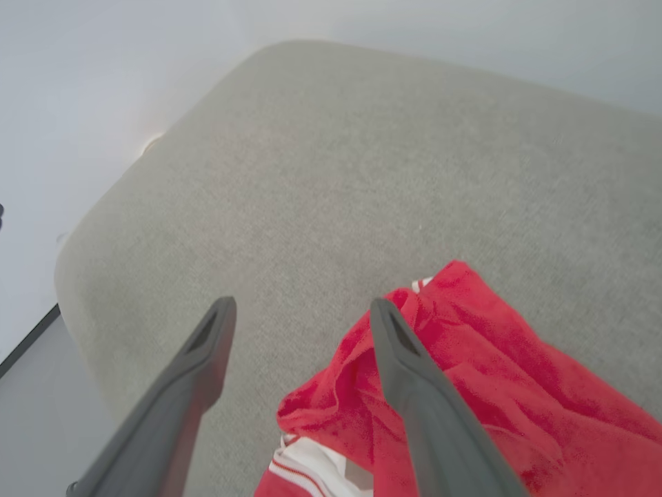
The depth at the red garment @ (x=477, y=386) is 179 mm.
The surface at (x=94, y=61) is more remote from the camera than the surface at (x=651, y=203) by 450 mm.
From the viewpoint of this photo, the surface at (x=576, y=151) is 279 mm away.
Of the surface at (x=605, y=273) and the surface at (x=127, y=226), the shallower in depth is the surface at (x=605, y=273).
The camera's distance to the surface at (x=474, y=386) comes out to 179 mm.
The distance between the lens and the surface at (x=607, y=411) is 183 mm.
